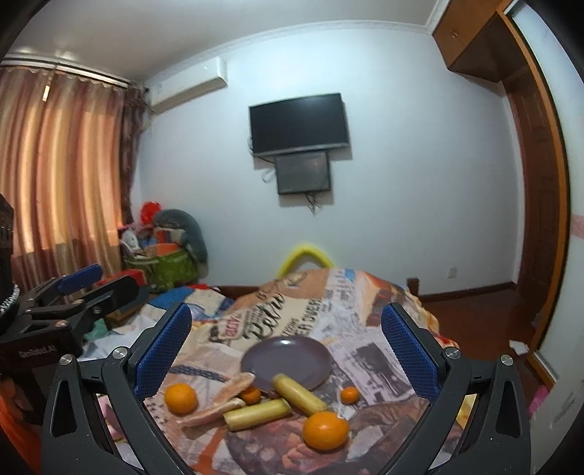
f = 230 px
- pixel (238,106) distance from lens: 163.5cm
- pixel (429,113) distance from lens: 131.0cm
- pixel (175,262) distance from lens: 167.3cm
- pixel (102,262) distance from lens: 142.1cm
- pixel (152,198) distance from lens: 198.5cm
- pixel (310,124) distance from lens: 148.2cm
